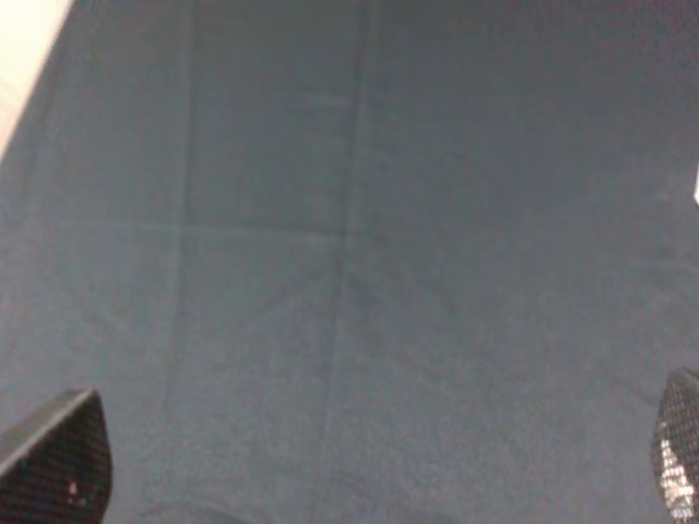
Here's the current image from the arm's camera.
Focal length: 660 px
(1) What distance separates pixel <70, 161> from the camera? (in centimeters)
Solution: 43.2 centimeters.
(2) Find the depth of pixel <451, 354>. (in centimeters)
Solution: 36.9 centimeters.
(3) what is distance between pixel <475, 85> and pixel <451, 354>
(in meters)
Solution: 0.206 meters.
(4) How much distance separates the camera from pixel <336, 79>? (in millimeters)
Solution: 472 millimeters.
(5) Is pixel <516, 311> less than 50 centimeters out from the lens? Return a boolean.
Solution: True
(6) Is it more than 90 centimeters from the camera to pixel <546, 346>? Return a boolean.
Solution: False
